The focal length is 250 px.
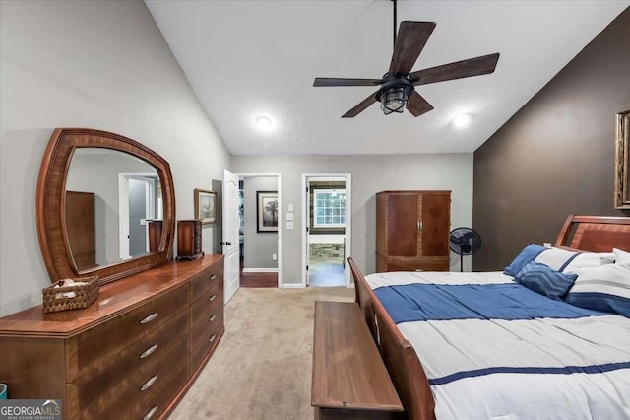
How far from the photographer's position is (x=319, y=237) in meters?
7.38

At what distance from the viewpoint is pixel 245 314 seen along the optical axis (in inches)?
132

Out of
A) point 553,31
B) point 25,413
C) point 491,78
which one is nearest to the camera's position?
point 25,413

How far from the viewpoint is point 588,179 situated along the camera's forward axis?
2.53m

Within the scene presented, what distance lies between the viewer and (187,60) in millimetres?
2703

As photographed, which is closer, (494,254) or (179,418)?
(179,418)

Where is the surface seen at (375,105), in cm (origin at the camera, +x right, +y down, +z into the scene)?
(82, -143, 333)

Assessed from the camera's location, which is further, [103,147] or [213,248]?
[213,248]

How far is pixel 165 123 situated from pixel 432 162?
13.4ft

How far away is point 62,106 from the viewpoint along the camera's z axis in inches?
60.1

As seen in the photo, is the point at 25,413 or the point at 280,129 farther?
the point at 280,129

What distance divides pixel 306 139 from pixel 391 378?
3443 millimetres

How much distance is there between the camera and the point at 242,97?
10.4 feet

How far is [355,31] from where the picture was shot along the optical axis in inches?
95.7

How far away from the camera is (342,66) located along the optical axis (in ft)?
9.12

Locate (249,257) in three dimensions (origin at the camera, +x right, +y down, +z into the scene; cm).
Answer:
(-150, 109, 562)

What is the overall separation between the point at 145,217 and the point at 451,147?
14.8ft

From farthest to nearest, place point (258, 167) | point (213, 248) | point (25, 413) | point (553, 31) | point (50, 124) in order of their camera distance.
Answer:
point (258, 167) > point (213, 248) > point (553, 31) > point (50, 124) > point (25, 413)

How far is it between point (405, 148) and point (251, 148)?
266cm

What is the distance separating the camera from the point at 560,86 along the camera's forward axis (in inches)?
111

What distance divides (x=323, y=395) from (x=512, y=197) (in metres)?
3.83

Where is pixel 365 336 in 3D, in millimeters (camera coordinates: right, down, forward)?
(340, 849, 1646)

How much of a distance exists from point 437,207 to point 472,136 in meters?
1.35
